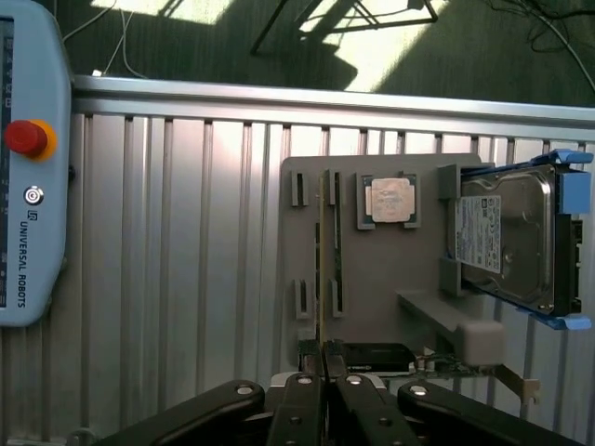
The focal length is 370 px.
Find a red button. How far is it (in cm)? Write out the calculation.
Position in the image: (25, 138)
Edge pixels: (21, 153), (31, 122)
Size in pixels = √((31 - 21)² + (153 - 122)²) = 33 px
True size ≈ 2.8 cm
Depth = focal length · true size / size in pixels = 370 · 2.8 / 33 = 31.4 cm
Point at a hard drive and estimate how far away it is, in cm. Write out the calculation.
Position in the image: (515, 237)
Edge pixels: (511, 302), (521, 165)
Size in pixels = √((521 - 511)² + (302 - 165)²) = 137 px
True size ≈ 10.4 cm
Depth = focal length · true size / size in pixels = 370 · 10.4 / 137 = 28.1 cm
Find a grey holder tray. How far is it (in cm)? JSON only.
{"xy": [389, 285], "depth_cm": 38.1}
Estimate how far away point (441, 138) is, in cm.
38.8
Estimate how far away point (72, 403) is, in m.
0.377
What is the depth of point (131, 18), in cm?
116.8
